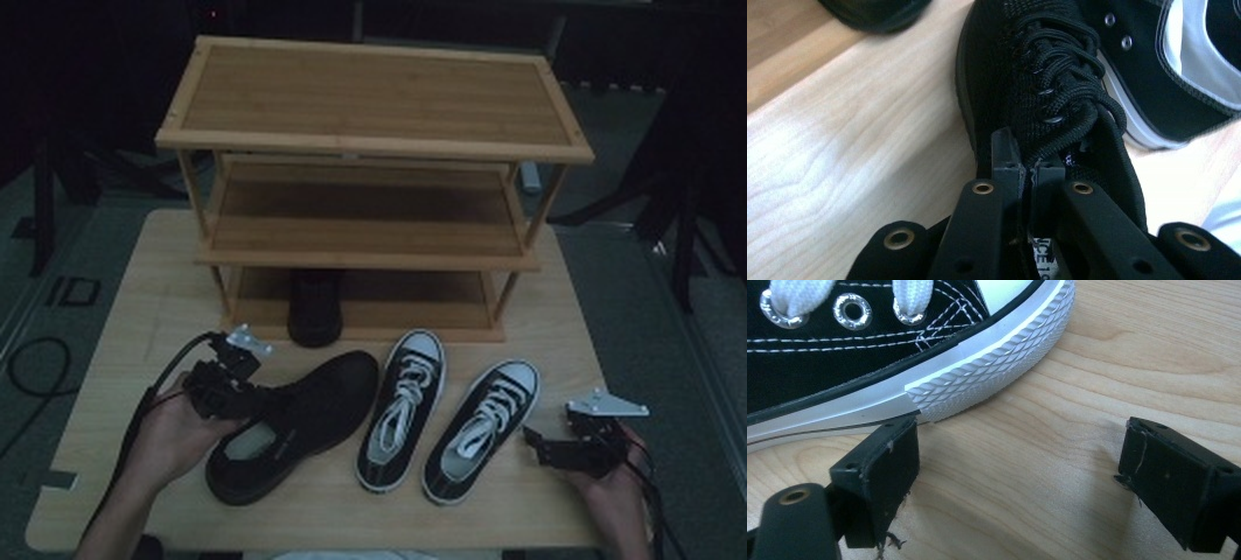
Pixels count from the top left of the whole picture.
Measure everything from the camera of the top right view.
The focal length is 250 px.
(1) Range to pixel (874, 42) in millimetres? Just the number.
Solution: 205
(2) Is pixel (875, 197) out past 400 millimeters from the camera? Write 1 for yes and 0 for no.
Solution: 0
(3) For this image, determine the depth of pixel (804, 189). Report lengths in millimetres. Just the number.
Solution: 172
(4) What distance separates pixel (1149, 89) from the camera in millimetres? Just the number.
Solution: 178
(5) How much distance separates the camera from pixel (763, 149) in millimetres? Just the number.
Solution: 174
